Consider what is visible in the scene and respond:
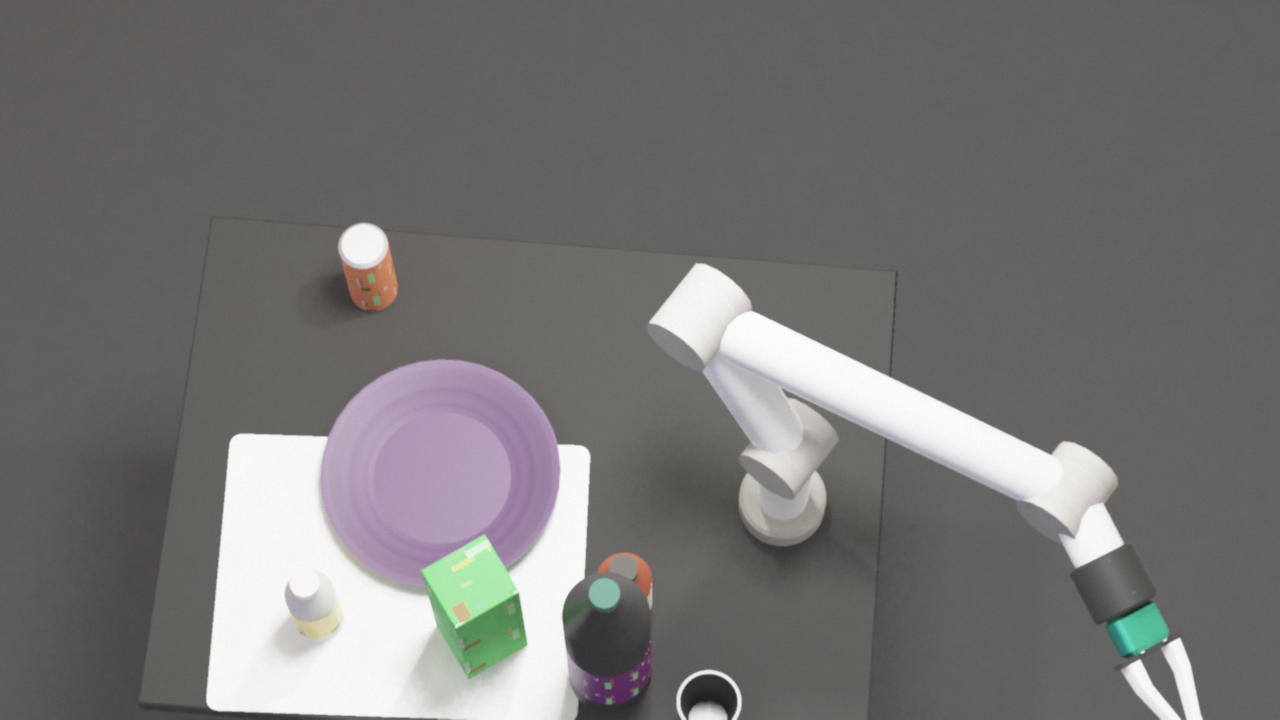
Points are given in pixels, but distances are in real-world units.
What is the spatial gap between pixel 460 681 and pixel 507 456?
0.836 ft

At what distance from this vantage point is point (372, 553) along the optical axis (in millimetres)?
3177

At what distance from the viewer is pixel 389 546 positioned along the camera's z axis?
3.187 metres

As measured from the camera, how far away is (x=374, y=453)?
10.597 feet

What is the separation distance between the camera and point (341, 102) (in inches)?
168.57

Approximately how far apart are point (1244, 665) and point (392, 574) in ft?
4.475

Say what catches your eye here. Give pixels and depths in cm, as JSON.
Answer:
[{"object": "plate", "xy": [439, 468], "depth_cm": 322.5}]

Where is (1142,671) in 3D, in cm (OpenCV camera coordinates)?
(49.6, 30.8, 292.5)

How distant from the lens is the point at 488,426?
3.241m

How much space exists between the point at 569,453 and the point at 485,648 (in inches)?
10.49

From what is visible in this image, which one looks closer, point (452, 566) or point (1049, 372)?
point (452, 566)

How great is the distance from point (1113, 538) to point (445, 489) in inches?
28.96

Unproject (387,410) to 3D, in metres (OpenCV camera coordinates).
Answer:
(-0.276, 0.055, 3.241)

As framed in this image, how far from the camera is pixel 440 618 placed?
3.064m

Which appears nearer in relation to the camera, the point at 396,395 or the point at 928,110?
the point at 396,395

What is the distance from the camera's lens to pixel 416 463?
10.587 feet

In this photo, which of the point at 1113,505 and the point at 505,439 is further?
the point at 1113,505

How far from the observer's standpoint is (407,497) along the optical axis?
10.543ft
